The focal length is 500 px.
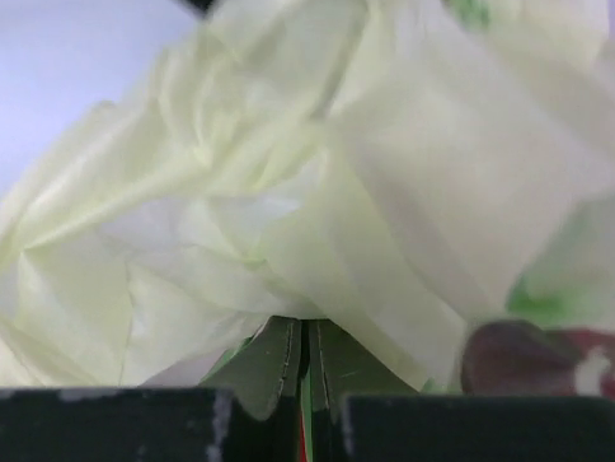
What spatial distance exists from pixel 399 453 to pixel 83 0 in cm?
43.9

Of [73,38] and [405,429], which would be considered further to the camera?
[73,38]

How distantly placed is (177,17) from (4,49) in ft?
0.418

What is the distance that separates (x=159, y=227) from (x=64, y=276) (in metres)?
0.035

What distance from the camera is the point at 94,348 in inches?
6.40

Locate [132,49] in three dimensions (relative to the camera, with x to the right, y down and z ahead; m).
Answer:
(-0.134, -0.139, 0.384)

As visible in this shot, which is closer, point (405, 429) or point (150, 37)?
point (405, 429)

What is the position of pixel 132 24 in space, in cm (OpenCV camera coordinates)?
(-13.5, -15.9, 38.9)

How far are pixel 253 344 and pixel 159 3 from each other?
1.228 feet

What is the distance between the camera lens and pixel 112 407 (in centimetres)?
3.4

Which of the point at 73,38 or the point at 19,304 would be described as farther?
the point at 73,38

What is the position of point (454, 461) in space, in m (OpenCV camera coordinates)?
(0.009, 0.015, 0.031)

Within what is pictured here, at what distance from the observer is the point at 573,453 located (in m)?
0.032

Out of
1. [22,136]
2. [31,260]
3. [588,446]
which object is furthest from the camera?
[22,136]

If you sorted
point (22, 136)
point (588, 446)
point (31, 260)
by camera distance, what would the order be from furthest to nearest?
point (22, 136), point (31, 260), point (588, 446)

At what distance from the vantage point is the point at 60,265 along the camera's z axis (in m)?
0.160

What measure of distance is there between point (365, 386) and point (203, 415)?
0.166 feet

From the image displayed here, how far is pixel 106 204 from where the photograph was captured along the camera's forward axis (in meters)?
0.160

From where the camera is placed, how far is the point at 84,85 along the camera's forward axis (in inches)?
14.48

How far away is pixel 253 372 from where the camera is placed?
8.7 centimetres

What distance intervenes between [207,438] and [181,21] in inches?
16.42

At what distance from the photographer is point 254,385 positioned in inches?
3.18

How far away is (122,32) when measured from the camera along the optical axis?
385 millimetres
